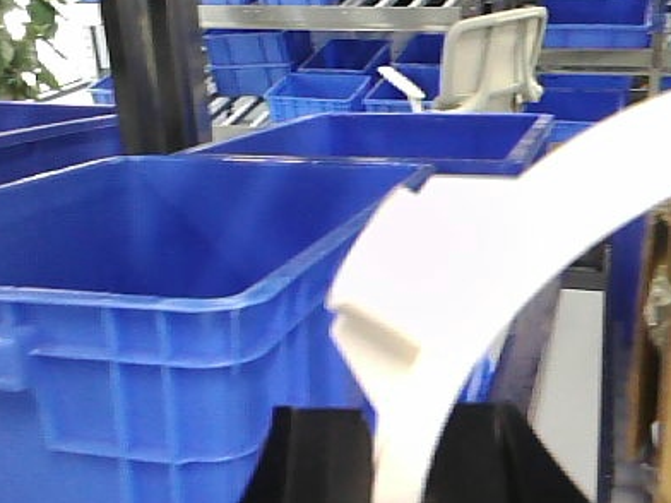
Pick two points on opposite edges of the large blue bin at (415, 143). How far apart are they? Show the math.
Real size ≈ 34.9 cm
Edges: (218, 143), (543, 143)
Apparent size = 543 - 218 = 325 px
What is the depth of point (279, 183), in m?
0.787
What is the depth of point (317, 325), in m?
0.456
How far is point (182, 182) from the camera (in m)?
0.812
